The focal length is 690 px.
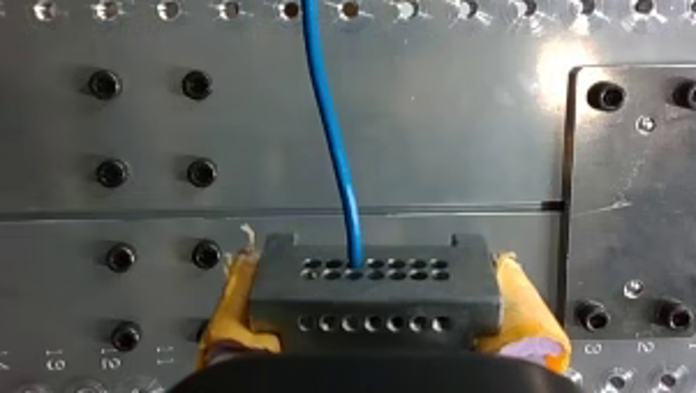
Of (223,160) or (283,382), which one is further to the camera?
(223,160)

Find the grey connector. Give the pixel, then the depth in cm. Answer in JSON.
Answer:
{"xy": [415, 283], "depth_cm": 11.5}

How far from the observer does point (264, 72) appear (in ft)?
0.781

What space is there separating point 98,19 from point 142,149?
0.045 metres

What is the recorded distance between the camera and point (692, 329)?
257 millimetres

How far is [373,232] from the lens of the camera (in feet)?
0.826

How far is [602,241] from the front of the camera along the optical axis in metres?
0.251

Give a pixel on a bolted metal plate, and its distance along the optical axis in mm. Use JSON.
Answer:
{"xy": [639, 199], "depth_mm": 247}

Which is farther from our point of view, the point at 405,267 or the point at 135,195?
the point at 135,195

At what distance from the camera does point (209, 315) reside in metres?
0.257

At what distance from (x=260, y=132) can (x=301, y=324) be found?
0.139 metres

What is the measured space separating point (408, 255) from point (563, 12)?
0.485ft

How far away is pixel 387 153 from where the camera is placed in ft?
0.805

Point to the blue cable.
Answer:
(324,98)

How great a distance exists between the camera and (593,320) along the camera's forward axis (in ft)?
0.846

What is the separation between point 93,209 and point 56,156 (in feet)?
0.072

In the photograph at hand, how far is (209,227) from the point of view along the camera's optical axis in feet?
0.820

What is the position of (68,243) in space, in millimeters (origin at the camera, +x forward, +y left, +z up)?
(250, 99, -17)

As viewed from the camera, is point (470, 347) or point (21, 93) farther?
point (21, 93)

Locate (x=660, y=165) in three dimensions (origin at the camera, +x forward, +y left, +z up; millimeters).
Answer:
(244, -110, 11)
